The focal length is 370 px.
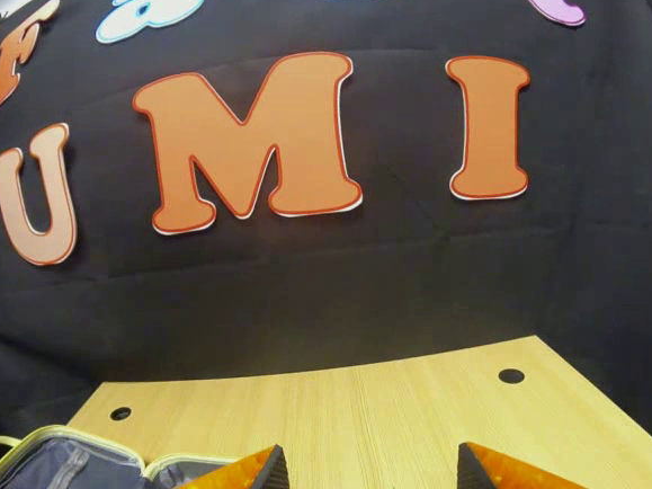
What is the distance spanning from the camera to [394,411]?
57.5 centimetres

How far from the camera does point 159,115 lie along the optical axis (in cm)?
55.8

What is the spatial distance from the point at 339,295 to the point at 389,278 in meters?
0.102

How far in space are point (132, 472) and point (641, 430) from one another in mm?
837

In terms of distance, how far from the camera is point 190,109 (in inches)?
21.99

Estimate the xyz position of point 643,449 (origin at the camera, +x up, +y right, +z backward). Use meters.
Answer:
(-0.345, 0.497, -0.312)

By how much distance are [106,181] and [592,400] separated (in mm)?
1018

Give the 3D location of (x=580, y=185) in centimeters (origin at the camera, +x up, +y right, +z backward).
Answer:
(16.4, 53.0, -62.9)

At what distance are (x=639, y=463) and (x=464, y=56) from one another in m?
0.832

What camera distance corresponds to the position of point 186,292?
2.206ft

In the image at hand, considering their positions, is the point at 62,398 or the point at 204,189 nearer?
the point at 204,189

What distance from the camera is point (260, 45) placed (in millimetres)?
534

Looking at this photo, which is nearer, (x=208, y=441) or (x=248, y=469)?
(x=248, y=469)

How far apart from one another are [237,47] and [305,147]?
0.809ft

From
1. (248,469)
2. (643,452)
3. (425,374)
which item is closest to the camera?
(248,469)

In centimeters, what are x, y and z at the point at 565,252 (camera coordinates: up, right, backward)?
(-0.4, 52.3, -67.6)

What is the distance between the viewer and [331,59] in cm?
54.4

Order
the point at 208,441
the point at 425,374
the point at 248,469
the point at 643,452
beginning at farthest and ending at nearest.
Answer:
the point at 425,374 > the point at 208,441 > the point at 643,452 > the point at 248,469

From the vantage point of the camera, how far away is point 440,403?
0.575 m

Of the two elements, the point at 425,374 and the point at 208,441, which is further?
the point at 425,374

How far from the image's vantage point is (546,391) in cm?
53.5

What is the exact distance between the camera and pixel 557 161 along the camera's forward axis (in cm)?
61.5

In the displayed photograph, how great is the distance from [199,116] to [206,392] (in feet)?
2.071
